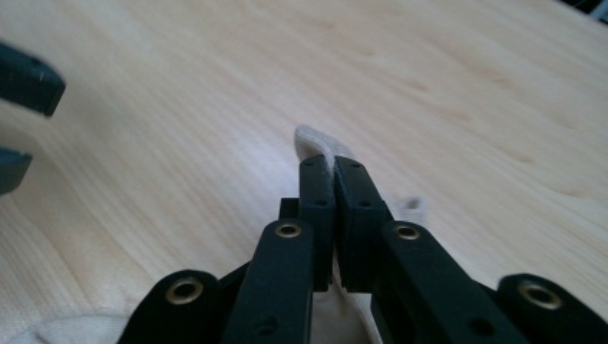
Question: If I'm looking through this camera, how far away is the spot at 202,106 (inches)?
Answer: 7.5 inches

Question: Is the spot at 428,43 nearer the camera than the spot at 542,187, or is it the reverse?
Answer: The spot at 542,187

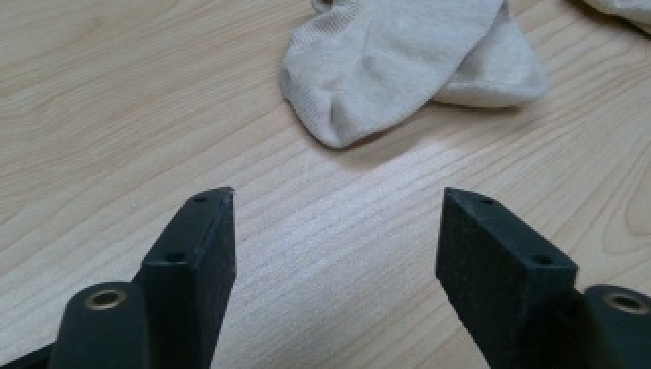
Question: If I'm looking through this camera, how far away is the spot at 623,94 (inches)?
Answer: 8.5 inches

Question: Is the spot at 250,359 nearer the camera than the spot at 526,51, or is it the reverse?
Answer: The spot at 250,359

